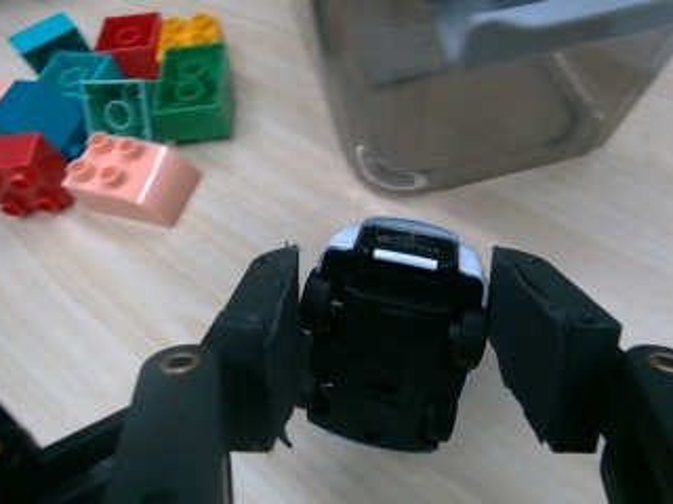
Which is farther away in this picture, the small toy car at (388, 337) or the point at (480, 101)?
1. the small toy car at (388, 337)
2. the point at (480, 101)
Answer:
2
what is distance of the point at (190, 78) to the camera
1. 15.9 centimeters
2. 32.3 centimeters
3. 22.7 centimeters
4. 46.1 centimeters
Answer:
3
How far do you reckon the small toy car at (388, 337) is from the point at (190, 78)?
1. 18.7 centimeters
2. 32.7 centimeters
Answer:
1
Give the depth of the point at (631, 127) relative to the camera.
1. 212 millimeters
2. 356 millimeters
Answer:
1
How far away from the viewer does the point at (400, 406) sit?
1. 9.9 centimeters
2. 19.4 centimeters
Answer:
1
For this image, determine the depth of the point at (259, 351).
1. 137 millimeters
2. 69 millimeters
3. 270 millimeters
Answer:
2
